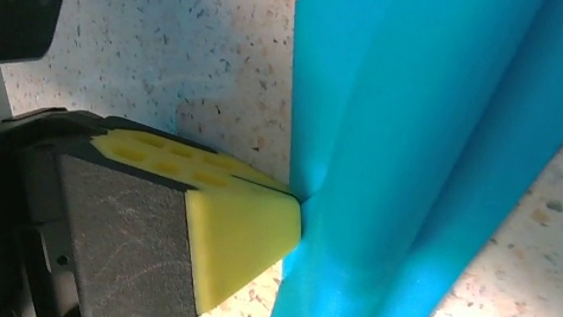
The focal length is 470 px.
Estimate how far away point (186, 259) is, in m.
0.117
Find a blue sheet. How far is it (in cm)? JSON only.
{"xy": [442, 83], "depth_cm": 9.4}
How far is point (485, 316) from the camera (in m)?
0.107
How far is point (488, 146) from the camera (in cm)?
9.8
